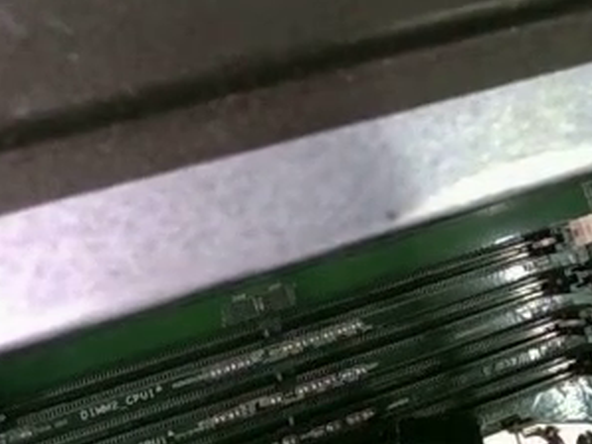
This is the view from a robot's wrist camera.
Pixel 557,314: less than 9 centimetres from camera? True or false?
False
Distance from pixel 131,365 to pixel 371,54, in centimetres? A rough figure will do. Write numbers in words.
Fifteen centimetres
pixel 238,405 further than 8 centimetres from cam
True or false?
True
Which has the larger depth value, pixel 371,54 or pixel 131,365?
Pixel 131,365
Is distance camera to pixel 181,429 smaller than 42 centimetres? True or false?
True
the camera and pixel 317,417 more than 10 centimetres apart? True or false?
True
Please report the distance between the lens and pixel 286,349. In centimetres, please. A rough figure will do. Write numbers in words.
Nineteen centimetres
